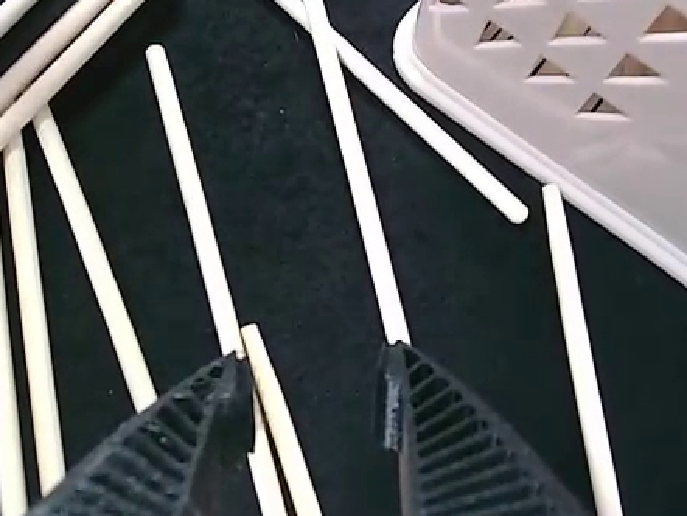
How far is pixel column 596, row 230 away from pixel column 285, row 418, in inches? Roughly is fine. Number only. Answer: 4
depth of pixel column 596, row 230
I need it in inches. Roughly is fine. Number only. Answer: 8
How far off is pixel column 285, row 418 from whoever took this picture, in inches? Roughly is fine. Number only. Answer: 7
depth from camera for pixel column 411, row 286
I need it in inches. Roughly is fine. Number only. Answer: 7
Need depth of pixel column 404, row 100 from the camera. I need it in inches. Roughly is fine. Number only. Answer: 8
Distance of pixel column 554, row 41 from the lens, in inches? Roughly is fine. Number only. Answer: 7
